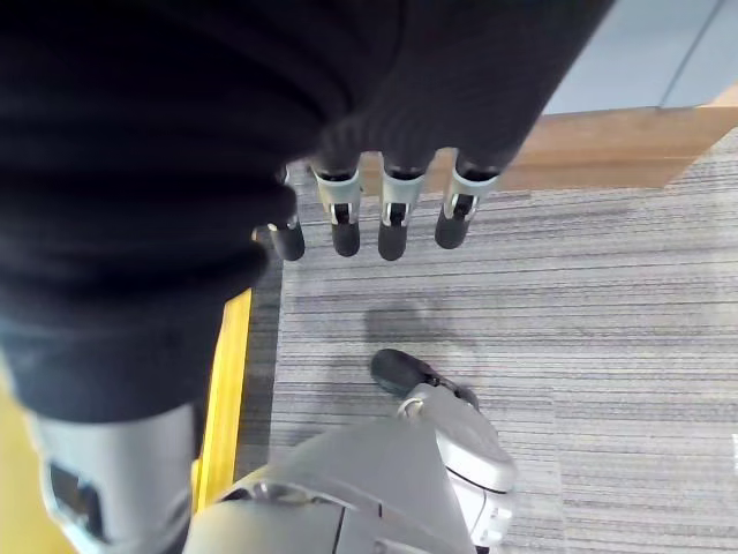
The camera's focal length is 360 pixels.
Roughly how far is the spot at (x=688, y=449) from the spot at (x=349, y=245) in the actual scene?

605mm

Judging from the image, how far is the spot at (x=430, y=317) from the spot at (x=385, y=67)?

576mm

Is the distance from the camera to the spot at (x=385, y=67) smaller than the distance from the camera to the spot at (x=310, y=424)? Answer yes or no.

yes

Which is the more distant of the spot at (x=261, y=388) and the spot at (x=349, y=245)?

the spot at (x=261, y=388)

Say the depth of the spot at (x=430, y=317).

620mm

